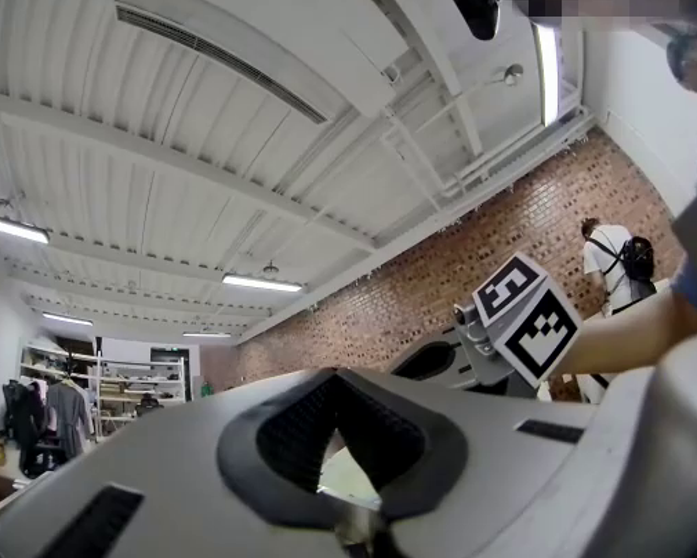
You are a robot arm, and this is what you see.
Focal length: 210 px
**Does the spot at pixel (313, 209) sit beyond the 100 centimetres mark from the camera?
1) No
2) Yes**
2

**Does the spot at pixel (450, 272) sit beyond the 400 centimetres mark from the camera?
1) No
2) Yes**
1

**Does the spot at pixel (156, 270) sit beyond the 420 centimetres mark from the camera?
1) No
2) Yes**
1

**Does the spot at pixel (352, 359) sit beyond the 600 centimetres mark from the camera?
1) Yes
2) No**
2

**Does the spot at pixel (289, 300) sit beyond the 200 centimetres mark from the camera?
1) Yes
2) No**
1

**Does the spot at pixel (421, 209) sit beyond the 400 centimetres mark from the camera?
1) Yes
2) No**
2

